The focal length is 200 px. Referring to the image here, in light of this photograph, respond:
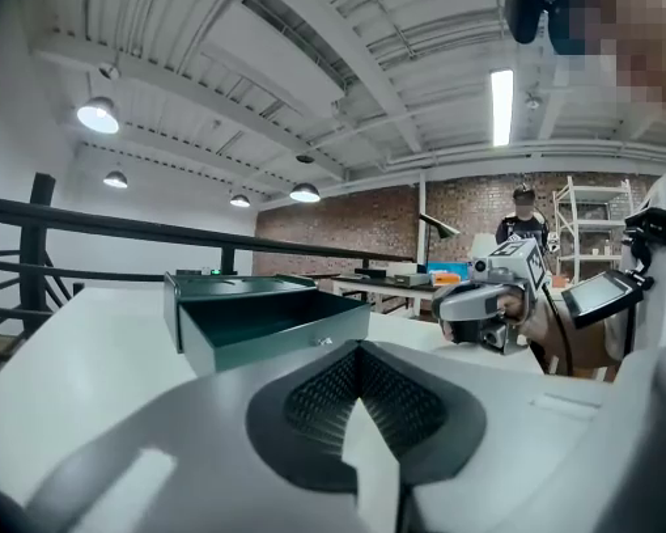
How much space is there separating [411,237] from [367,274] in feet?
6.55

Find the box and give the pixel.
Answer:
(264, 316)

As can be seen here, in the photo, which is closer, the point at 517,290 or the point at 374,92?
the point at 517,290

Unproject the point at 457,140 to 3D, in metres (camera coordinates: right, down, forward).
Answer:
(1.974, -2.008, 2.412)

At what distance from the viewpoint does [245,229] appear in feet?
18.87

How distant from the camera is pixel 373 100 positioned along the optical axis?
1.94m

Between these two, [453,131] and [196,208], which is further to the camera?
[196,208]

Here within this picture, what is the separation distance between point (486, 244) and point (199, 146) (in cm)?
489.7

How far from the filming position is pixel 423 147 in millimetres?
2652

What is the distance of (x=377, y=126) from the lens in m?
2.42

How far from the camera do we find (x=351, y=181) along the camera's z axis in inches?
152.66

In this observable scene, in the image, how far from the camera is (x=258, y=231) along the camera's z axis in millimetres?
5910

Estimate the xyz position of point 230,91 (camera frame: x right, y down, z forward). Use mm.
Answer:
(-1413, -2216, 1880)

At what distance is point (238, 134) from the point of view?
2865 mm

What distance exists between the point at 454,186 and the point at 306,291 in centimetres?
341.4

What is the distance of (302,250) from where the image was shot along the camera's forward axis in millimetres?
1277

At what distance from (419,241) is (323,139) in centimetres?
232.3

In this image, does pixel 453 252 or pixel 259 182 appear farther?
pixel 259 182
